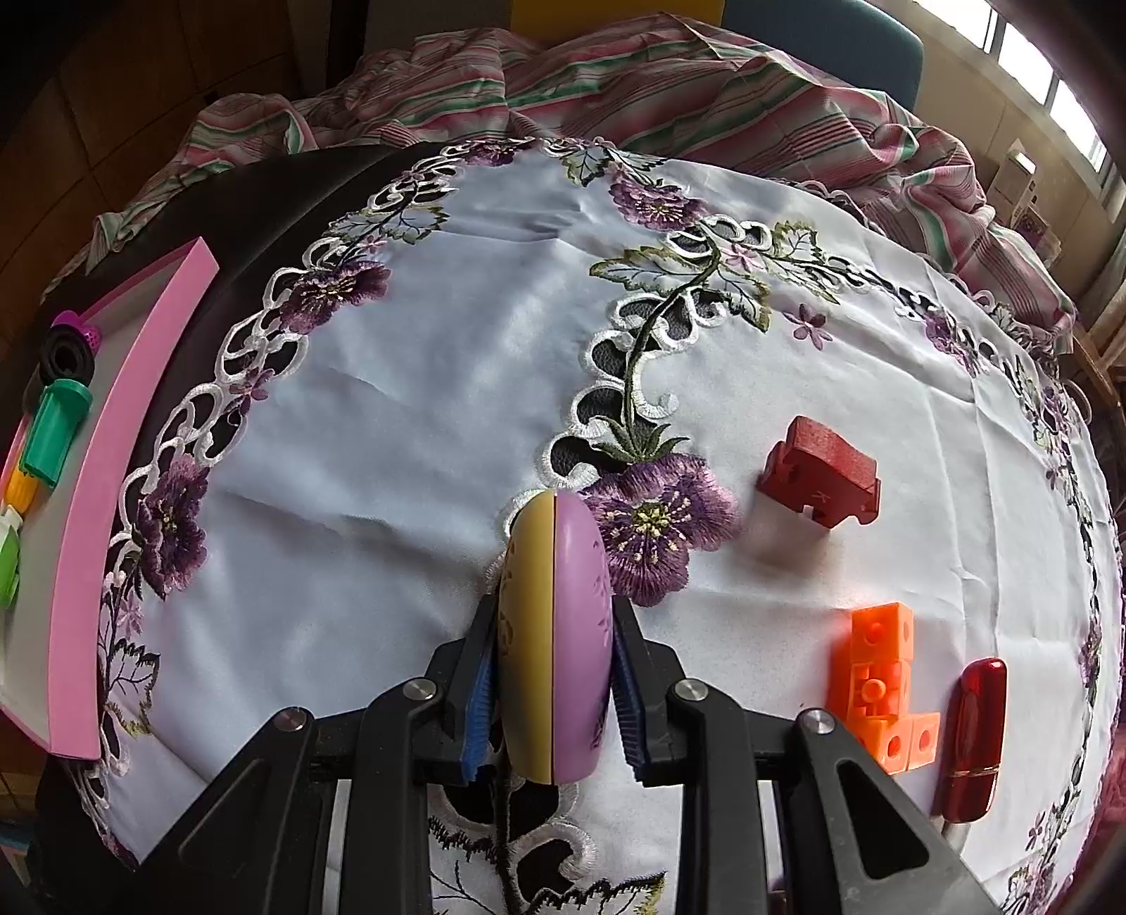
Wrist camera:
The width across the round case works out to 2.6 cm.
In the real scene, the white cloth at (x=435, y=393) and the round case at (x=557, y=633) are separated by 10.7 cm, point to point.
Between the white cloth and the dark red block, the lens is nearest to the dark red block.
